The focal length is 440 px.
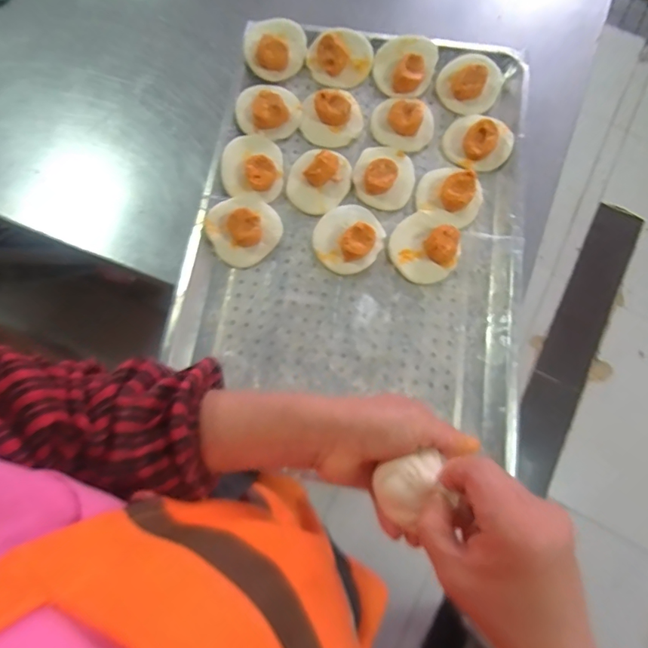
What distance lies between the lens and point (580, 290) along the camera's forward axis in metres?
1.241

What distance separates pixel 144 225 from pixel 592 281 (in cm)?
119.5

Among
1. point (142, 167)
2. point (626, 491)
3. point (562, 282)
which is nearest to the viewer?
point (142, 167)

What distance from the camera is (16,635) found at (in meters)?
0.135

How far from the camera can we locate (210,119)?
572mm

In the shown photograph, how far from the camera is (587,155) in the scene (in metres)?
1.346

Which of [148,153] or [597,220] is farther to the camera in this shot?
[597,220]

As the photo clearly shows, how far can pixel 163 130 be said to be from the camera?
568 mm

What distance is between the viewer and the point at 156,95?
57.9 cm

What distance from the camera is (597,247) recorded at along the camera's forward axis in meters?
1.275

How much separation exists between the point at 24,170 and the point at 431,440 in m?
0.591

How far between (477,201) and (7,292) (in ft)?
3.612

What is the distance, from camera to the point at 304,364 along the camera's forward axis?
0.487 meters

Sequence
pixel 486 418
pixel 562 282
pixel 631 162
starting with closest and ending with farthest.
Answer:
1. pixel 486 418
2. pixel 562 282
3. pixel 631 162

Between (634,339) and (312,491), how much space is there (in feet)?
3.077

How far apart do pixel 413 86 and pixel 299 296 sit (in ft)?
1.066

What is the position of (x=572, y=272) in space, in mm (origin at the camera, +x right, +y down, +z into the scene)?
(683, -144, 1251)

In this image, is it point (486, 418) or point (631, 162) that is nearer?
point (486, 418)

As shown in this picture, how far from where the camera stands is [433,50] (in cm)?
58.4

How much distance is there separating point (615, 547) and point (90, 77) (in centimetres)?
139.8

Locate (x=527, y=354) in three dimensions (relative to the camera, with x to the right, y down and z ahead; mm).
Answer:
(513, 75, 1144)

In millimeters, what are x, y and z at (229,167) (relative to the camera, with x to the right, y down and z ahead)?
(-119, -197, 534)

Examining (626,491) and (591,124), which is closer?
(626,491)
